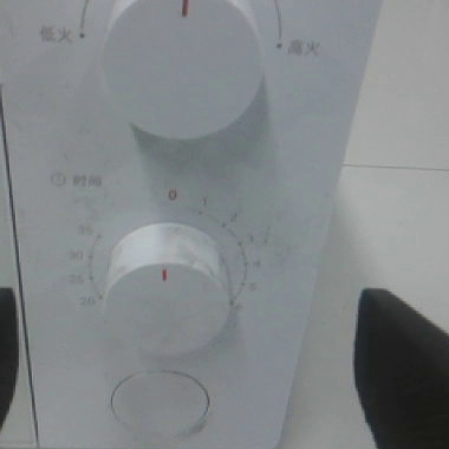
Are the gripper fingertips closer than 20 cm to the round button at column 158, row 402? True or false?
true
